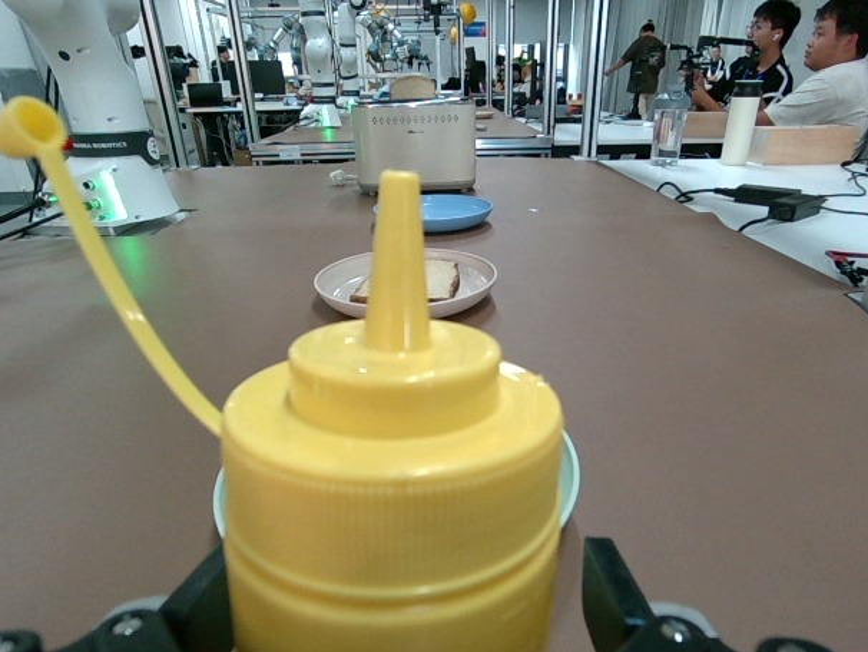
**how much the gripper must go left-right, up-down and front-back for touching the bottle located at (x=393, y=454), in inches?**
I'd say 0.1 inches left, 1.9 inches up and 2.5 inches back.

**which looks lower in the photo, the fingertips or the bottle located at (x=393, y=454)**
In the photo, the fingertips appear lower than the bottle located at (x=393, y=454).

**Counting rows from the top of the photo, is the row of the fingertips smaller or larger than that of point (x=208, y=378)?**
The row number is larger for the fingertips.

